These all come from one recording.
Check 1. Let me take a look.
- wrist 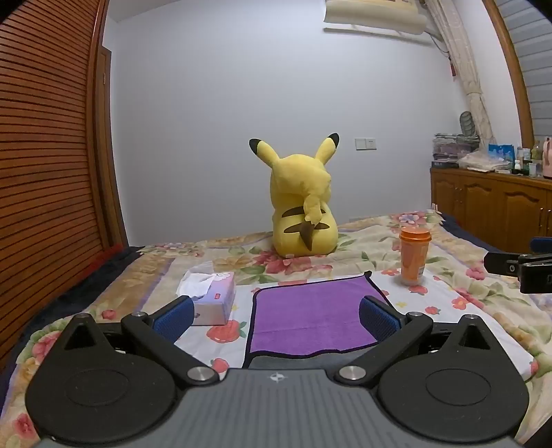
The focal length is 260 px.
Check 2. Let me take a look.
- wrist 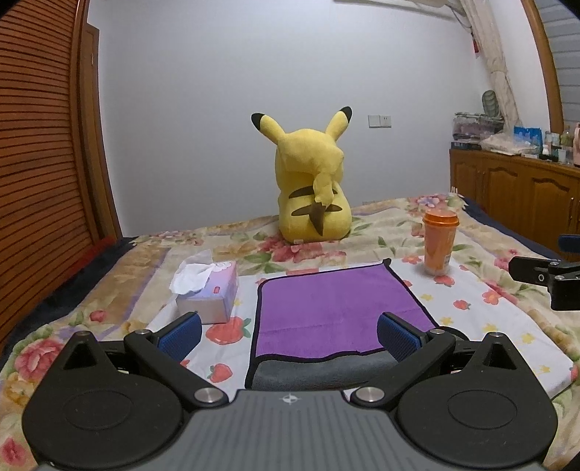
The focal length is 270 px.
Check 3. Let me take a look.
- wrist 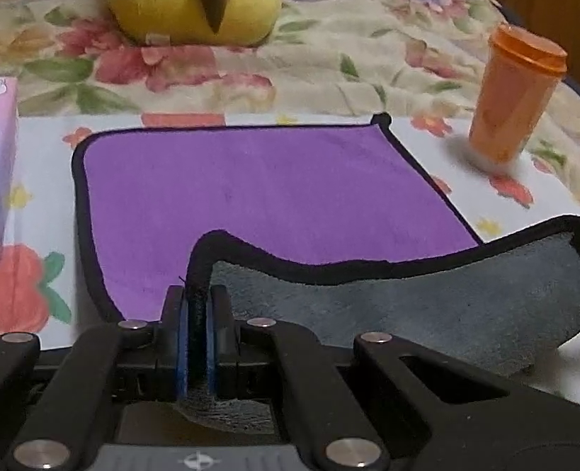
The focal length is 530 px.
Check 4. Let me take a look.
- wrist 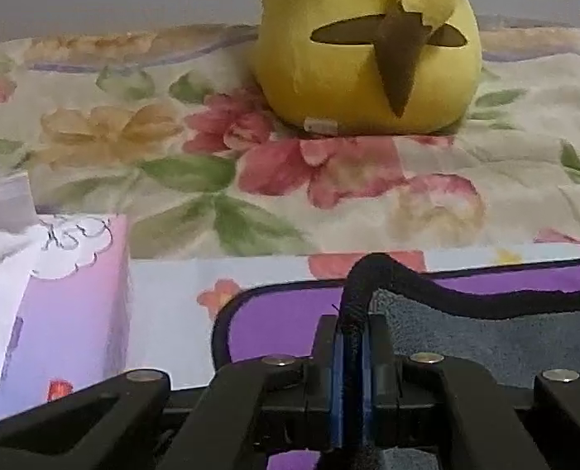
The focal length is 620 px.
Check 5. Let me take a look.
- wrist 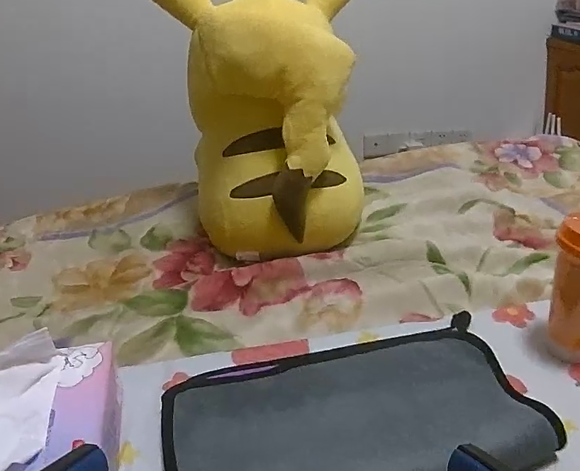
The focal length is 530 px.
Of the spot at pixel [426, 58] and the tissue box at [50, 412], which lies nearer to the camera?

The tissue box at [50, 412]

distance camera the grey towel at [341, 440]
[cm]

~38 cm

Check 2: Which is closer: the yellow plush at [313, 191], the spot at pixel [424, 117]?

The yellow plush at [313, 191]

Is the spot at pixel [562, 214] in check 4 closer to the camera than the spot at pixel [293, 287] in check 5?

Yes

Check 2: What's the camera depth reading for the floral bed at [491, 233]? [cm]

~76 cm

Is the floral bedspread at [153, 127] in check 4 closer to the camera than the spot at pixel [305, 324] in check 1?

No

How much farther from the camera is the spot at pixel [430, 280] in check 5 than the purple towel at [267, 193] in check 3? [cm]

26 cm

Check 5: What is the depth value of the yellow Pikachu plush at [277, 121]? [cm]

~67 cm

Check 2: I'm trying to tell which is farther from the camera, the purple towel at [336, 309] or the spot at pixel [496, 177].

The spot at pixel [496, 177]

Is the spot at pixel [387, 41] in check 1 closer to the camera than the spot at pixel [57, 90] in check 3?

No

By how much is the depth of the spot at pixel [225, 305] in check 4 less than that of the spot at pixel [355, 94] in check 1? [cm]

133 cm

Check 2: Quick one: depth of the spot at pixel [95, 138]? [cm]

~146 cm

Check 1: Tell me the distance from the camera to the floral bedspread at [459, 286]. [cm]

~54 cm

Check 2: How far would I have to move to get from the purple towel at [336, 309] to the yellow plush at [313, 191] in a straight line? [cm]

~44 cm

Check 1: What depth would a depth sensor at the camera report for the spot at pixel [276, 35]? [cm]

~151 cm

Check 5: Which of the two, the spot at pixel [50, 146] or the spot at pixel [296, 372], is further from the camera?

The spot at pixel [50, 146]

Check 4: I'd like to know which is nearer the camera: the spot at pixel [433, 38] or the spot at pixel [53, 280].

The spot at pixel [53, 280]

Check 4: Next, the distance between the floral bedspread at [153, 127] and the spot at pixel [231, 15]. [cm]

~100 cm

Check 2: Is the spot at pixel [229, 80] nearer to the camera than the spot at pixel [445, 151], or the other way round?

The spot at pixel [229, 80]

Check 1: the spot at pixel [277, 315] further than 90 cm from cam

No

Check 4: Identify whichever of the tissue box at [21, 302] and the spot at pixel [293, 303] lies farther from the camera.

The spot at pixel [293, 303]

